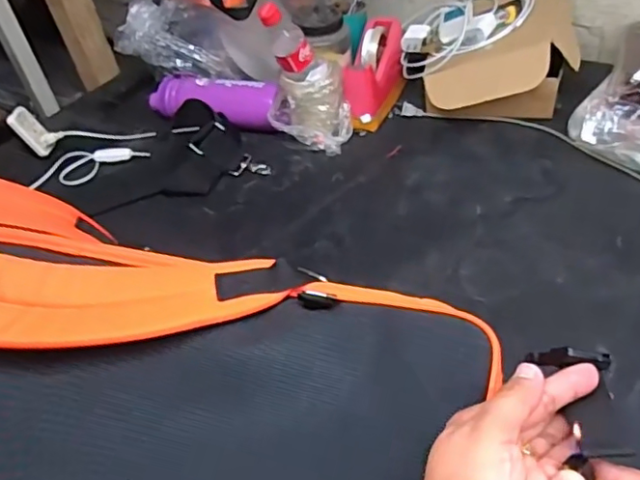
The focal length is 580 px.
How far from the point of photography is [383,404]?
1.159 ft

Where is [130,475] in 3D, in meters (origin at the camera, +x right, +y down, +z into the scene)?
(-0.117, 0.147, 0.367)

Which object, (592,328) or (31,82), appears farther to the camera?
(31,82)

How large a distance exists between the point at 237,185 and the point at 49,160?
344 mm

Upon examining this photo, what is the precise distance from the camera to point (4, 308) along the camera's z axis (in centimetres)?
42.9

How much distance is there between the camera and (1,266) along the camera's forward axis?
0.438m

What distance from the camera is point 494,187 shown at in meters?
0.811

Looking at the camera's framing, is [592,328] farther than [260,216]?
No

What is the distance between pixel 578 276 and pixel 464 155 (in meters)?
0.276

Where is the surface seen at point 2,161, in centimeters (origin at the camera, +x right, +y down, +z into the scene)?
(-53.5, -13.2, 101.7)

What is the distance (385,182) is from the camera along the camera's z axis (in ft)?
2.809

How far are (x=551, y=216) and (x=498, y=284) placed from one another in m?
0.147

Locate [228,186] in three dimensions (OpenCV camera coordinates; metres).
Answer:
(-0.138, -0.081, 0.891)

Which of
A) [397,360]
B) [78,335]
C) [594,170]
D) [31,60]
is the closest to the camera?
[397,360]

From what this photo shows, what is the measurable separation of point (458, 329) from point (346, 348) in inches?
2.95

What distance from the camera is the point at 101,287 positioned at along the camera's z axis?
1.385 feet

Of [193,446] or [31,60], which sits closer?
[193,446]

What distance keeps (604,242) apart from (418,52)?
1.487 ft

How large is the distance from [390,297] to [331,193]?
461mm

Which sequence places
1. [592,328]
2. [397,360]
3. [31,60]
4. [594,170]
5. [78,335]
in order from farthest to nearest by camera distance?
[31,60]
[594,170]
[592,328]
[78,335]
[397,360]

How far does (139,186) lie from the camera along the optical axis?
88.8 cm

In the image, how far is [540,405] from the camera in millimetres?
284

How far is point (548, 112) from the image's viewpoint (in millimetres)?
897
